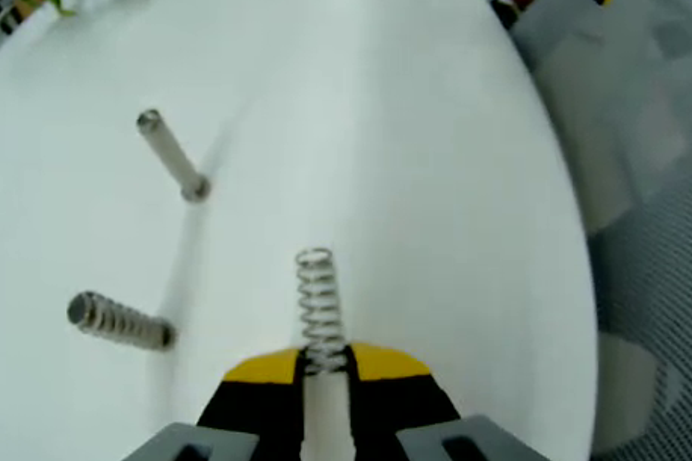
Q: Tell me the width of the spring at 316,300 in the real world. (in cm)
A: 1.7 cm
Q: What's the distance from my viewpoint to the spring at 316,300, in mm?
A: 132 mm
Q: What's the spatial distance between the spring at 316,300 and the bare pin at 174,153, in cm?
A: 9.1 cm
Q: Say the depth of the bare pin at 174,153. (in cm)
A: 13.6 cm
